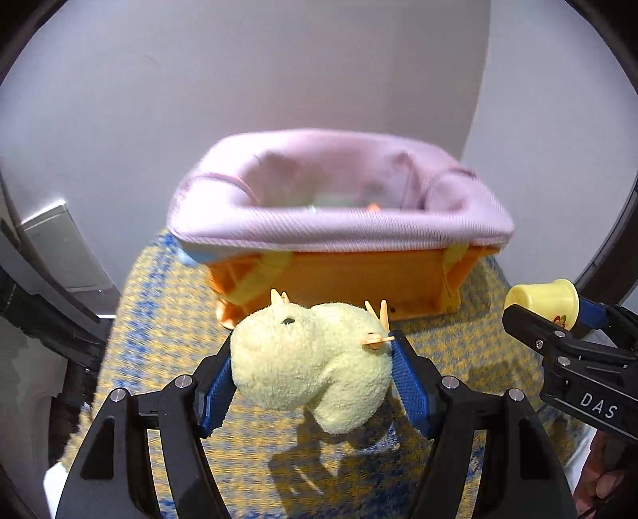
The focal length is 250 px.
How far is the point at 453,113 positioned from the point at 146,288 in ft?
2.023

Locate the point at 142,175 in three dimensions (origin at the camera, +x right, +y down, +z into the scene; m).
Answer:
(-0.340, -0.189, 0.371)

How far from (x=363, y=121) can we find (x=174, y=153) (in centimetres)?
34.9

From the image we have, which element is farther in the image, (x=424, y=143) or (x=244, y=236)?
(x=424, y=143)

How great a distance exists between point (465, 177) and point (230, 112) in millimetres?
365

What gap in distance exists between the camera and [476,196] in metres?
0.183

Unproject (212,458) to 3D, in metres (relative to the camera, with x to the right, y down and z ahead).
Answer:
(-0.089, 0.165, 0.155)

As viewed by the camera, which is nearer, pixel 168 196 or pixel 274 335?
pixel 274 335

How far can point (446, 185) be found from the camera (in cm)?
21.2

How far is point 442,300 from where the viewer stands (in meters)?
0.244

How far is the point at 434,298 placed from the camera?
0.834 feet

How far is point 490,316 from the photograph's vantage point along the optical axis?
234mm

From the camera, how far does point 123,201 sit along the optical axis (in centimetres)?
39.9

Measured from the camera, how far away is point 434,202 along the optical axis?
22.8cm

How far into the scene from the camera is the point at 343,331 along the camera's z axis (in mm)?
100

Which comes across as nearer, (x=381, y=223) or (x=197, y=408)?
(x=197, y=408)

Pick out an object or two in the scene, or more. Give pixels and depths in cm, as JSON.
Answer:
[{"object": "yellow-and-blue cloth", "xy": [167, 319], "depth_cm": 24.9}]

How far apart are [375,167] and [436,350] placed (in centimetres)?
22.7
